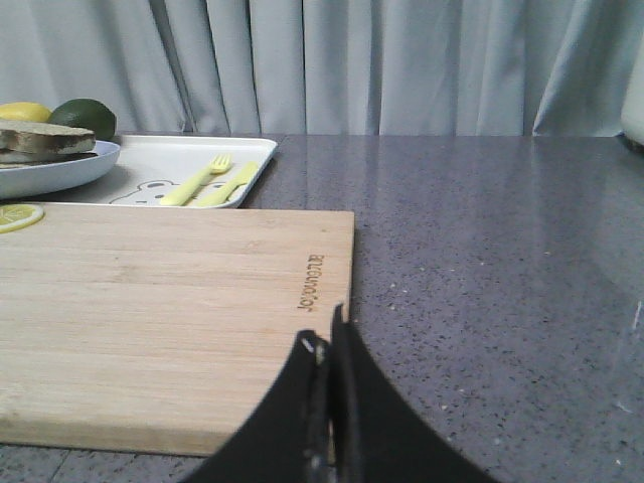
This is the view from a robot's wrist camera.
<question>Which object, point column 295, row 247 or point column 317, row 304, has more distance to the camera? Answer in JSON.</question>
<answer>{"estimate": "point column 295, row 247"}</answer>
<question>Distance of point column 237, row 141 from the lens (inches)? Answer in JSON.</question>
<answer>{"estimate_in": 26.4}</answer>
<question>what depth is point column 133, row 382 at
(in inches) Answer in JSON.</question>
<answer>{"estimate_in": 8.8}</answer>
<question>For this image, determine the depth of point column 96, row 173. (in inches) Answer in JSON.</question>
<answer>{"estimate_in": 18.8}</answer>
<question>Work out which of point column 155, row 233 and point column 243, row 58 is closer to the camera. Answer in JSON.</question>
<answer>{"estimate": "point column 155, row 233"}</answer>
